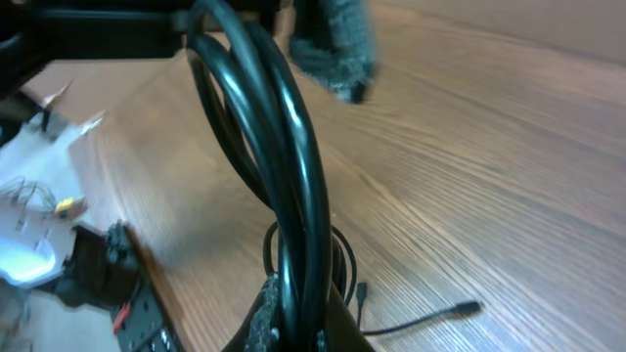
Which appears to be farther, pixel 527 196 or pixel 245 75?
pixel 527 196

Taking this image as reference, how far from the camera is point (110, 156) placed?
0.75 metres

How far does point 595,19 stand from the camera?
1.515 ft

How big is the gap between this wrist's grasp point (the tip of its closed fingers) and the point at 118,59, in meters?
0.13

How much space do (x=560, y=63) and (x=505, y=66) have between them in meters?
0.08

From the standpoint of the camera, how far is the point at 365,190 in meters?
0.49

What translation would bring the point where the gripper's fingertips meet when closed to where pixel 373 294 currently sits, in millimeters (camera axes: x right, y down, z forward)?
(80, 119, 310)

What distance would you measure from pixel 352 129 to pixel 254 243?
25.7 centimetres

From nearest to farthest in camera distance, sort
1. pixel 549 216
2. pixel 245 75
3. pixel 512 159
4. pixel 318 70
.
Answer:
pixel 245 75
pixel 318 70
pixel 549 216
pixel 512 159

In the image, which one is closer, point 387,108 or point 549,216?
point 549,216

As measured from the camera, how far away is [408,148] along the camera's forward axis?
0.51 m

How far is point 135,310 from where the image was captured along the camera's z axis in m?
0.47

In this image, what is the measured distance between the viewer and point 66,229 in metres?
0.38

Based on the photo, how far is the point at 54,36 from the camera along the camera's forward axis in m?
0.12

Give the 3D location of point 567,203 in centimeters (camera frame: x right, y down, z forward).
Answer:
(32.0, 3.7, 39.1)

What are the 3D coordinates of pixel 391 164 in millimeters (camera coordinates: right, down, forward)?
(128, -15, 501)

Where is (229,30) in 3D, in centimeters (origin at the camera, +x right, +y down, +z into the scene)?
(-2.0, -3.5, 7.7)

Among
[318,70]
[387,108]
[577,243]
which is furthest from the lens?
[387,108]

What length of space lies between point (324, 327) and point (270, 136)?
4.1 cm

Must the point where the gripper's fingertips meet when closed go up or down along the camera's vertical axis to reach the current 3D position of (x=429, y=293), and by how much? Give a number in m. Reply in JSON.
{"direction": "down", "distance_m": 0.111}

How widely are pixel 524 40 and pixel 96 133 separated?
0.99m

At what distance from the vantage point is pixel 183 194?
1.993 ft

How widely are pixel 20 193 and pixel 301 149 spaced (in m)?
3.15

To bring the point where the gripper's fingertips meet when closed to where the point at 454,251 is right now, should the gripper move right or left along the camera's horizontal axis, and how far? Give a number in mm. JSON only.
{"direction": "right", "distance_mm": 183}

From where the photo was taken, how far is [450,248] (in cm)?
40.5

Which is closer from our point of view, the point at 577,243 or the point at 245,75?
the point at 245,75

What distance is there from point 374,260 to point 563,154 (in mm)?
294
